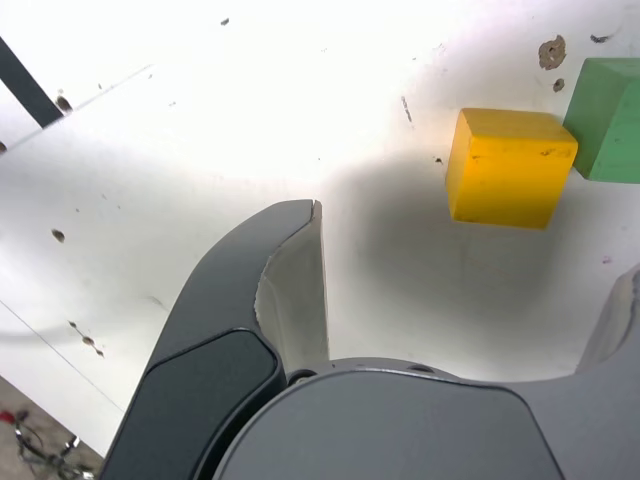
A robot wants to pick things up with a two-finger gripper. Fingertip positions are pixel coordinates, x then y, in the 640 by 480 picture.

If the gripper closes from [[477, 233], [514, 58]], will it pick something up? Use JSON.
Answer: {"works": true}

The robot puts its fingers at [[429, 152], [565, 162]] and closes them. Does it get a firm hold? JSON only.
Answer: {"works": false, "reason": "blocked"}

